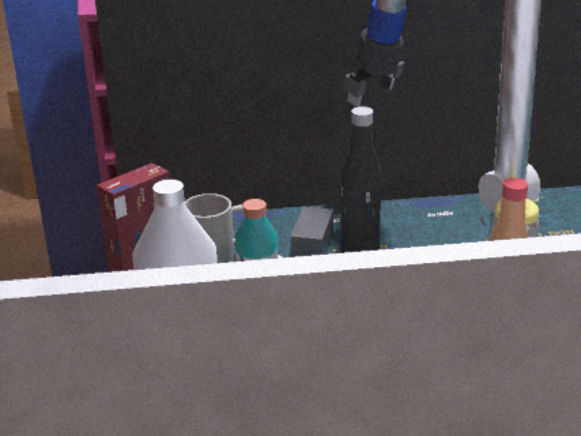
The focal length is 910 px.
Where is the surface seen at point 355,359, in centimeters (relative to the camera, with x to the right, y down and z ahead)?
(4.5, 9.6, 62.4)

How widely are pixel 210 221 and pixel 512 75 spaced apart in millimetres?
469

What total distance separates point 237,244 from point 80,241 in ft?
4.754

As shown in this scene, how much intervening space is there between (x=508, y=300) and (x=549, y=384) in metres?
0.087

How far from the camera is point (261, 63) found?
1607mm

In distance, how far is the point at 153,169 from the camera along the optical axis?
4.154 ft

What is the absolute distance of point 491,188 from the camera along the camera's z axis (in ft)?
4.148

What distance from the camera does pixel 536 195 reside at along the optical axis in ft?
4.186

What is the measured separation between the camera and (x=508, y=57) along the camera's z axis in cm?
117.7

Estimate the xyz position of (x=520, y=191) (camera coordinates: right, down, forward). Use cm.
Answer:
(27.6, -3.2, 108.7)

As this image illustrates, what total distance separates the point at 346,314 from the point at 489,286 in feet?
0.320

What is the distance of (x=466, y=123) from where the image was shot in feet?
5.606

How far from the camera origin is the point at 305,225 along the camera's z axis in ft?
4.557

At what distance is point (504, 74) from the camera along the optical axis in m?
1.192

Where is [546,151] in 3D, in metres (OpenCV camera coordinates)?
(0.498, -0.128, 1.759)

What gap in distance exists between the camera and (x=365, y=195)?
133.2 centimetres
